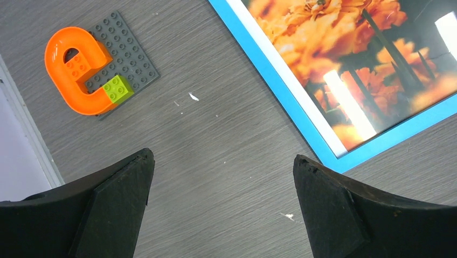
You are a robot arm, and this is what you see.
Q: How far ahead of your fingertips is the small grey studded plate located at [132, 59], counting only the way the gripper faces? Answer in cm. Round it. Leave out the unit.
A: 24
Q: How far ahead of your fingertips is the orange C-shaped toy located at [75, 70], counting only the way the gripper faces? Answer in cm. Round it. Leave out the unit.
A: 22
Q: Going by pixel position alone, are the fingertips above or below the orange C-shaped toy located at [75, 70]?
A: below
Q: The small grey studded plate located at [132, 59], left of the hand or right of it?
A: left
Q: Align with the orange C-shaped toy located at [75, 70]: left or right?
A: left
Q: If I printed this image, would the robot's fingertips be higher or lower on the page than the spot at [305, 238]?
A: higher
